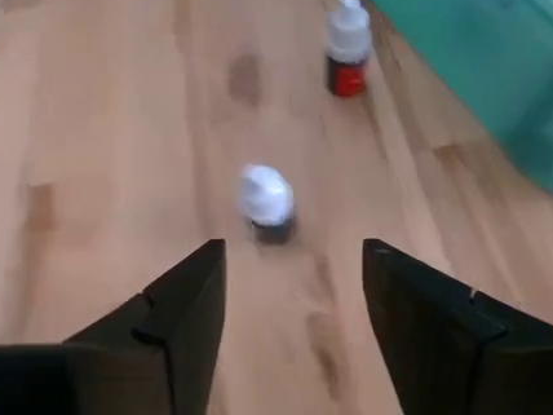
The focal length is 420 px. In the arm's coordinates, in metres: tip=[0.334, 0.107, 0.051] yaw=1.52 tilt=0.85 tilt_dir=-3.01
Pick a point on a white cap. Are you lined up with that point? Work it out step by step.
White cap: at (268, 203)
Where the gripper would land, going straight down: (319, 303)
Offset right in the picture ≈ -0.011 m
Offset up in the picture ≈ 0.025 m
Picture right, in the arm's axes = (cos(yaw), sin(yaw)) = (cos(1.52), sin(1.52)) = (0.051, 0.999)
Picture up, in the arm's axes = (-sin(yaw), cos(yaw)) = (-0.999, 0.051)
Move = offset right * picture right + offset up * picture up = -0.011 * (0.051, 0.999) + 0.025 * (-0.999, 0.051) = (-0.026, -0.010) m
Target = tip + move = (0.334, 0.107) + (-0.026, -0.010) = (0.308, 0.097) m
Length of the move = sqrt((-0.026)^2 + (-0.010)^2) = 0.028 m
Lined up (within 0.02 m)? 0.028 >= 0.02, so no
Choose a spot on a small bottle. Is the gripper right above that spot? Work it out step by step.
Small bottle: at (348, 42)
Where the gripper would land, going straight down: (319, 303)
Offset right in the picture ≈ 0.020 m
Offset up in the picture ≈ 0.095 m
Picture right, in the arm's axes = (cos(yaw), sin(yaw)) = (cos(1.52), sin(1.52)) = (0.051, 0.999)
Picture up, in the arm's axes = (-sin(yaw), cos(yaw)) = (-0.999, 0.051)
Move = offset right * picture right + offset up * picture up = 0.020 * (0.051, 0.999) + 0.095 * (-0.999, 0.051) = (-0.094, 0.025) m
Target = tip + move = (0.334, 0.107) + (-0.094, 0.025) = (0.240, 0.132) m
Length of the move = sqrt((-0.094)^2 + 0.025^2) = 0.097 m
Lined up (within 0.02 m)? 0.097 >= 0.02, so no
